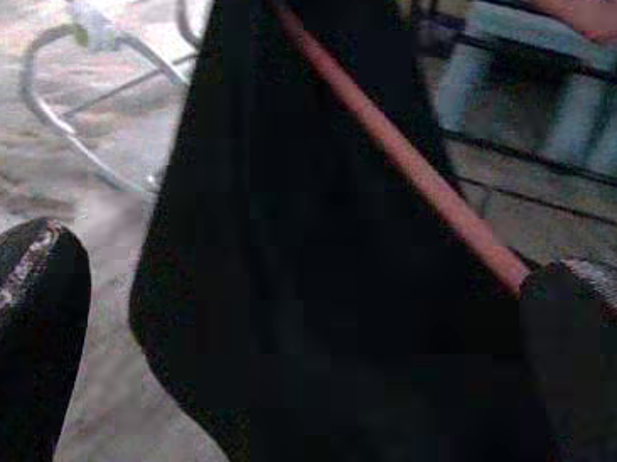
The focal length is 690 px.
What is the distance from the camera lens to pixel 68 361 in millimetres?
88

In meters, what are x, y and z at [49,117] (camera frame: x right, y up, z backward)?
(-0.478, 0.210, -1.244)

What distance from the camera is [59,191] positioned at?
1.17 metres

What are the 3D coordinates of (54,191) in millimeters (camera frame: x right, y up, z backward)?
(-442, 68, -1167)

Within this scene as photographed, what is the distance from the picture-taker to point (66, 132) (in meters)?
1.24

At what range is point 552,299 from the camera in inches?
3.81

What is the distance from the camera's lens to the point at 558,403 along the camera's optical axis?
0.09 m

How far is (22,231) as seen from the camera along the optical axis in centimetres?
9.1

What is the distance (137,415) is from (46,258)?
2.758 ft

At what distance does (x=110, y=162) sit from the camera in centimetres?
124.4

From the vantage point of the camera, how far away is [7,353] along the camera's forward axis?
0.07 metres

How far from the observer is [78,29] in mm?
1063

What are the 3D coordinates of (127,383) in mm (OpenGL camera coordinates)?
(-245, -207, -901)
